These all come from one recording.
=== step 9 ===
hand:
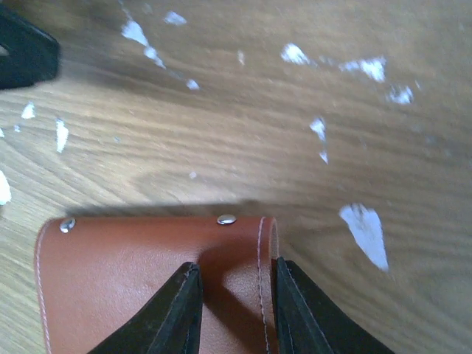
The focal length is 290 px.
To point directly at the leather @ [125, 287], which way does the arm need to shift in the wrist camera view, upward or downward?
down
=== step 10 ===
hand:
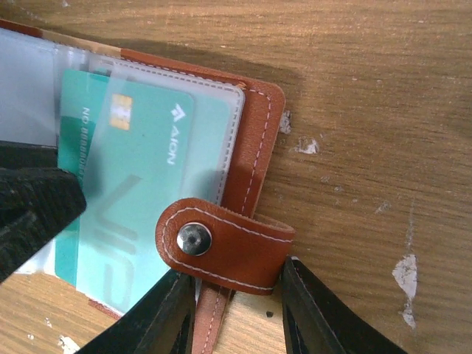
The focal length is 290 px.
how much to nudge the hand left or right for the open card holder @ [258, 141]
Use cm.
right: 0.6 centimetres
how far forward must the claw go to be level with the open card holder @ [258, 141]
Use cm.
approx. 0.8 centimetres
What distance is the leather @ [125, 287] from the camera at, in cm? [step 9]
approx. 10.7 centimetres
